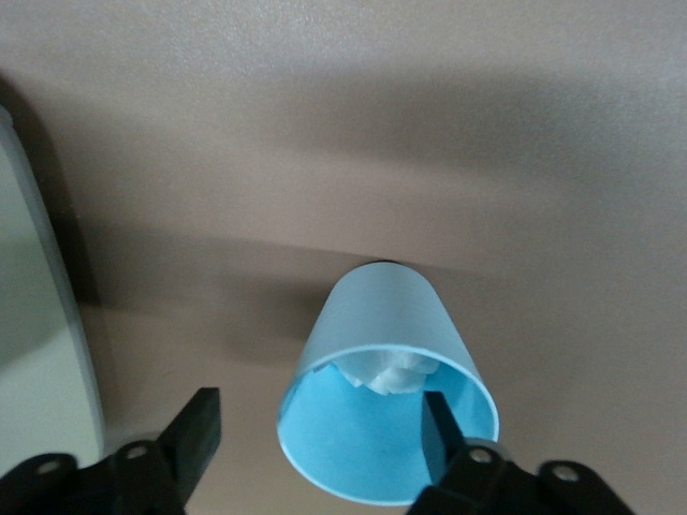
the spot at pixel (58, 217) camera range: 0.205 m
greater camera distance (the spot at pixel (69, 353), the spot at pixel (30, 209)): the spot at pixel (69, 353)
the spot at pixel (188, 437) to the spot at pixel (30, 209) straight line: 0.129 m
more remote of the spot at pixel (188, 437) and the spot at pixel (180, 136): the spot at pixel (180, 136)
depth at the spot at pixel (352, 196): 0.192 m
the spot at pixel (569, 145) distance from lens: 0.175 m
